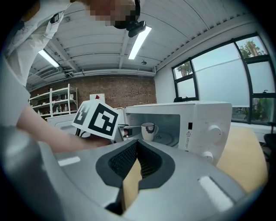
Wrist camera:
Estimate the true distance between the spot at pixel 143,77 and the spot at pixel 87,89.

279 centimetres.

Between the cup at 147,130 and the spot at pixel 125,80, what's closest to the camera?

The cup at 147,130.

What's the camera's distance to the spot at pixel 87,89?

233 centimetres.

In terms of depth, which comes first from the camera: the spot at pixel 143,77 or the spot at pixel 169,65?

The spot at pixel 169,65.

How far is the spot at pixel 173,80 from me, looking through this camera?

227 centimetres.

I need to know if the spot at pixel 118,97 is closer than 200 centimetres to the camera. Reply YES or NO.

NO.

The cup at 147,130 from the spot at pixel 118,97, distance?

273 centimetres.

